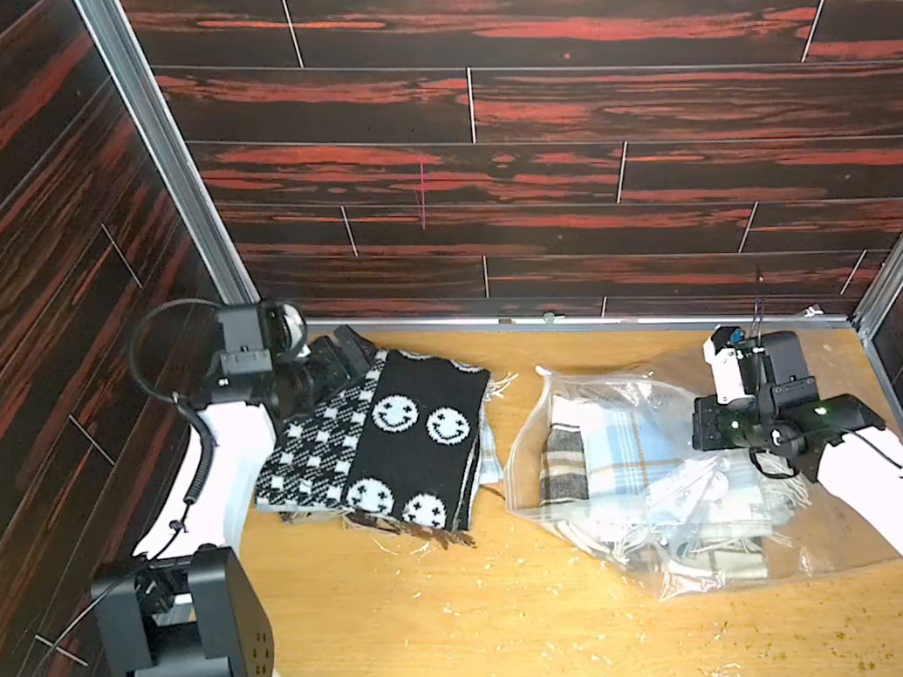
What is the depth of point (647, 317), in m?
1.268
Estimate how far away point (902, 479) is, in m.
0.526
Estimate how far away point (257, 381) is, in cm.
62.6
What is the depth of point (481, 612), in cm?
88.7
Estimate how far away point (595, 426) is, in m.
1.023
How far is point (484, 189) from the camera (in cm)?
100.9
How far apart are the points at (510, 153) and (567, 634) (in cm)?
70.0
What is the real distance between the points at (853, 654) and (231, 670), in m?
0.770
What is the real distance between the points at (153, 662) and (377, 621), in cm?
45.4
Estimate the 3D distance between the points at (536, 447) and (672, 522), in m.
0.287
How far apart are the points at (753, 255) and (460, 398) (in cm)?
57.0
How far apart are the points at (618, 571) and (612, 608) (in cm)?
5.1
